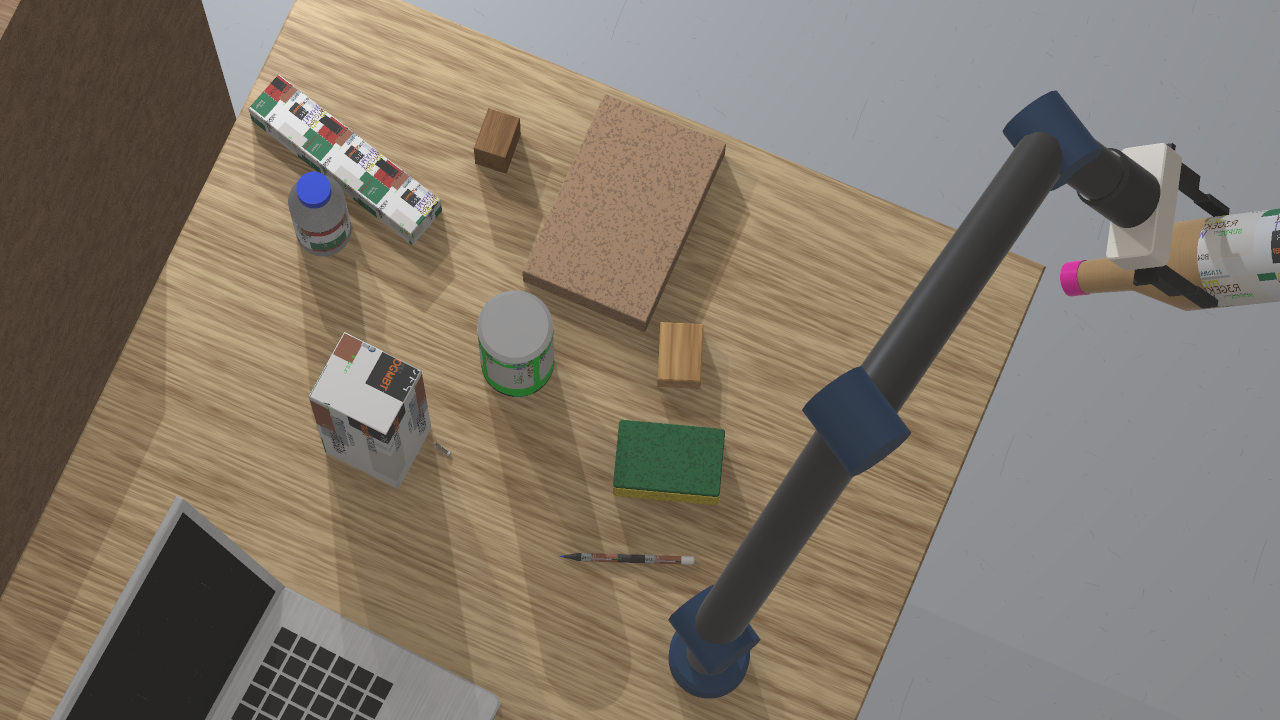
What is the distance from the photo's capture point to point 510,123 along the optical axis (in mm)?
3060

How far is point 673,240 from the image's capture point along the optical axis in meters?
3.045

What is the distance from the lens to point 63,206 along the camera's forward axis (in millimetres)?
3244

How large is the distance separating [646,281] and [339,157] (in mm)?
301

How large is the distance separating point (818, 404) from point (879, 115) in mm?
1627

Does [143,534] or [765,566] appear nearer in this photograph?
[765,566]

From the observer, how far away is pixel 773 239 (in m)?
3.081

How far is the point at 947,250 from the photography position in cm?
252.0

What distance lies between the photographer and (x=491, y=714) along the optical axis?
9.672 ft

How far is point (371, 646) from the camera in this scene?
2962 mm

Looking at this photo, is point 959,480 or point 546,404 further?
point 959,480

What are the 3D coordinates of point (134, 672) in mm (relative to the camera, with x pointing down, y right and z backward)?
(261, -422, -2823)

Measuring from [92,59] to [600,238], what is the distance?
0.511 meters

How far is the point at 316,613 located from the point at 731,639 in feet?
1.298

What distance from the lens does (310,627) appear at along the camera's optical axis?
2966 mm

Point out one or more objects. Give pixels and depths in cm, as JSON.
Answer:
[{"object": "box", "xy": [371, 410], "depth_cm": 283.0}, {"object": "sponge", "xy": [668, 462], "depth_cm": 298.3}]

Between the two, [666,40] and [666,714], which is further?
[666,40]

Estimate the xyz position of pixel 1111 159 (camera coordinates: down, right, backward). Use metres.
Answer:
(-0.158, 0.373, -2.670)
